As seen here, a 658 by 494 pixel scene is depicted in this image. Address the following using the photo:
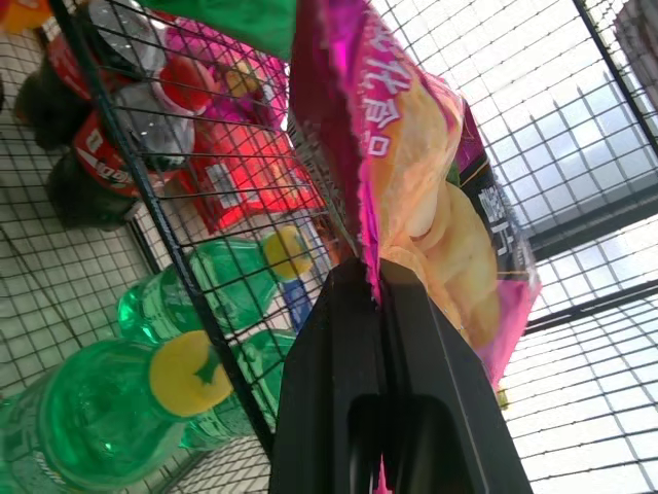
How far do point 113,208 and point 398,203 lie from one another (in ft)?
0.831

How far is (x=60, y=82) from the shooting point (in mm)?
267

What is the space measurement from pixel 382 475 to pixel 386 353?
0.068ft

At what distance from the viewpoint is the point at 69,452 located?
15.0 cm

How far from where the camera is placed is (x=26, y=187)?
0.297 meters

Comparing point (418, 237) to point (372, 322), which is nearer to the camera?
point (372, 322)

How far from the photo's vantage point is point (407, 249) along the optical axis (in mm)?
123

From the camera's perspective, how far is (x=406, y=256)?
122mm

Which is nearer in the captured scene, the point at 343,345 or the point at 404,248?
the point at 343,345

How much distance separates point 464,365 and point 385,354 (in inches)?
0.51

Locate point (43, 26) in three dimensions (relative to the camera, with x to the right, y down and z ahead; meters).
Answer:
(-0.245, -0.191, 0.343)

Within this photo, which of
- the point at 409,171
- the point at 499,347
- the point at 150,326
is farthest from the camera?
the point at 150,326

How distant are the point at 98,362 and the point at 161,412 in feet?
0.127

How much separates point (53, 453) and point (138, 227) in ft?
0.802

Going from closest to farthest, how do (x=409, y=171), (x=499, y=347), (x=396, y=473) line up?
(x=396, y=473) < (x=409, y=171) < (x=499, y=347)

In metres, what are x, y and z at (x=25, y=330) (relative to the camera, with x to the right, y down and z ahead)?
(-0.192, 0.053, 0.254)

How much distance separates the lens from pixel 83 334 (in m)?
0.283

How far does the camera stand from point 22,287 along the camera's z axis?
0.265m

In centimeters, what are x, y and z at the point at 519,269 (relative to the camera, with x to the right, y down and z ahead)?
(7.7, 0.9, 16.1)

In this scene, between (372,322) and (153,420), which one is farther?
(153,420)

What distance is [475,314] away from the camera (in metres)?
0.138

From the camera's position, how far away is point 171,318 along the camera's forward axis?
0.266 meters
